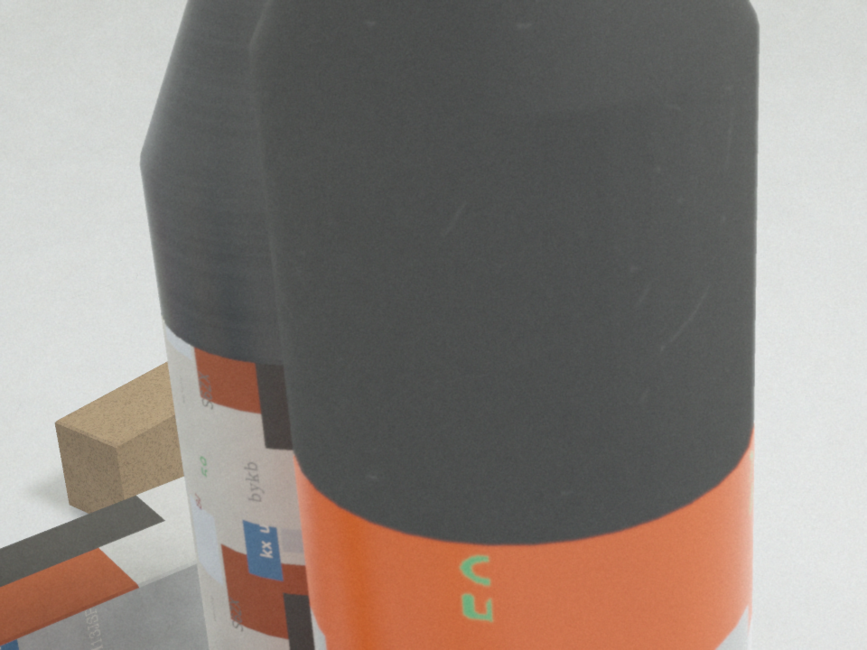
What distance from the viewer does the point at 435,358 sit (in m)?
0.302

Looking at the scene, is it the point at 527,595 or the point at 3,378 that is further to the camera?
the point at 3,378

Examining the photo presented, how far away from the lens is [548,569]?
12.48 inches

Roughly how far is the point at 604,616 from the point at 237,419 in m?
0.112

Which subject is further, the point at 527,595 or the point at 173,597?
the point at 173,597

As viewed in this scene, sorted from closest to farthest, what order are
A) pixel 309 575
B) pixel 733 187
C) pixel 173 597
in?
pixel 733 187, pixel 309 575, pixel 173 597

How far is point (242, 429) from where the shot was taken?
0.403 m

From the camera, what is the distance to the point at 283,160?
0.306 meters

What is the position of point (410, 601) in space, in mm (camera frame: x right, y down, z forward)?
(-4, 49, 327)

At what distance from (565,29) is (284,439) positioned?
147 millimetres

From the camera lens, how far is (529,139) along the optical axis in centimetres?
28.2

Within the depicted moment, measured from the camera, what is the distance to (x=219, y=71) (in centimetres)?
37.9

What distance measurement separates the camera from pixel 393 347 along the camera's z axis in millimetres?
304

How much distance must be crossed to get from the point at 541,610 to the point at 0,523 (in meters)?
0.351

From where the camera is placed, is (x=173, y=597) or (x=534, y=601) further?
(x=173, y=597)

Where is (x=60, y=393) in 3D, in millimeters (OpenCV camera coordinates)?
(-144, 26, 712)

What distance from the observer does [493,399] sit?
30.3 centimetres

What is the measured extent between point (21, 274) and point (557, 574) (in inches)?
21.34

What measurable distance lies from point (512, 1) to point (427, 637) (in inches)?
4.56

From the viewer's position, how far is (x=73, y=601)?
1.686 ft

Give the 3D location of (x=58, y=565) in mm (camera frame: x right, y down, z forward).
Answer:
(-108, 69, 531)

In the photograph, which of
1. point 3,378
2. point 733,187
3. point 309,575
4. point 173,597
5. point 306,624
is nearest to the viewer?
point 733,187
